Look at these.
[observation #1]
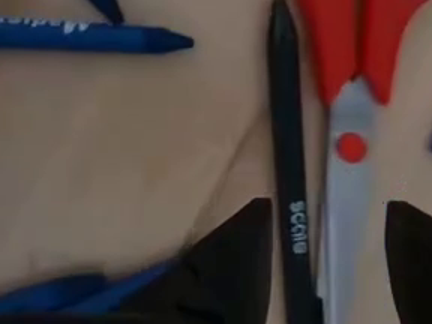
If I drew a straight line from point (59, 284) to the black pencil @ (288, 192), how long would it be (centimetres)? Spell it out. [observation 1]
Seven centimetres.
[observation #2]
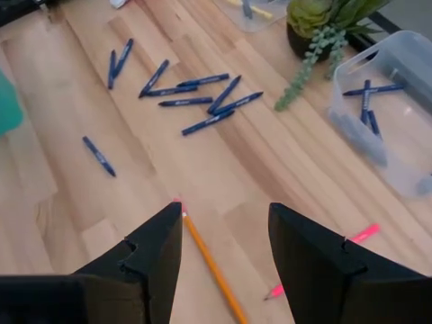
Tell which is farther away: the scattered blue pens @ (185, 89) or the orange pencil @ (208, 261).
The scattered blue pens.
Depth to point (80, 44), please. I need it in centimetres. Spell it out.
Fifty-four centimetres.
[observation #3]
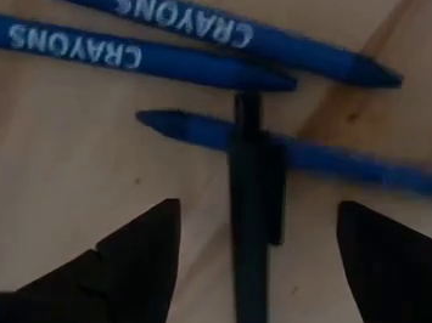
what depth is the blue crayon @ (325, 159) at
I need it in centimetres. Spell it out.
Ten centimetres.
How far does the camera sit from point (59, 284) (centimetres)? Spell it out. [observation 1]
Fifteen centimetres.
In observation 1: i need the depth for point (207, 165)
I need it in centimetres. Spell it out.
Sixteen centimetres.
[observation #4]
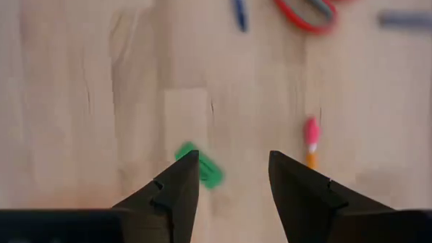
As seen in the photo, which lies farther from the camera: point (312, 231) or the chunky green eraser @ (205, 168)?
The chunky green eraser @ (205, 168).
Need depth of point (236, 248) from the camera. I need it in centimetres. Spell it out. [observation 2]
Thirty-eight centimetres.
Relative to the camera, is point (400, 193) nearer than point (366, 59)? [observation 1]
No.
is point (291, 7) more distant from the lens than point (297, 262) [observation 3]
No.
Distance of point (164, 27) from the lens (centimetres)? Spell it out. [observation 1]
Fourteen centimetres.
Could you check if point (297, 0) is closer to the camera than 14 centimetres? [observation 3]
Yes.
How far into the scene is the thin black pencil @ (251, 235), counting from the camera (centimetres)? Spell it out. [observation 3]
Eleven centimetres.
